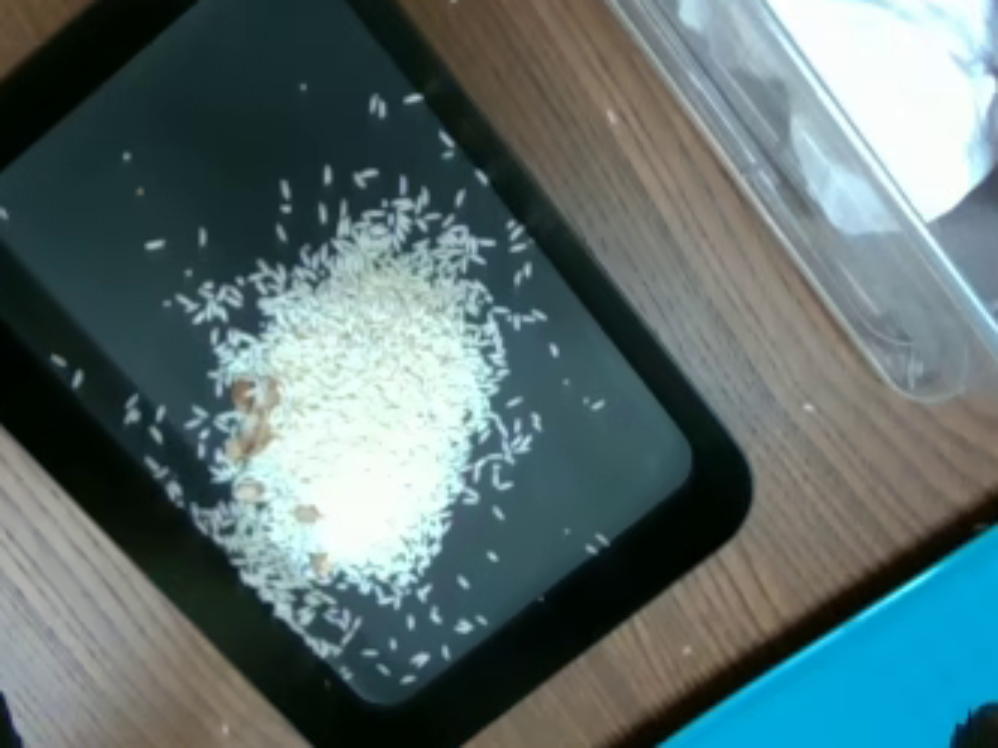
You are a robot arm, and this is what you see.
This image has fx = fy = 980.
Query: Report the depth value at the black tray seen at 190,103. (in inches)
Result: Roughly 13.5 in
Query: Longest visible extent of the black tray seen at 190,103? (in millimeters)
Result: Roughly 295 mm
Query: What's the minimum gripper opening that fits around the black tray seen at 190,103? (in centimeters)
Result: Roughly 20.6 cm
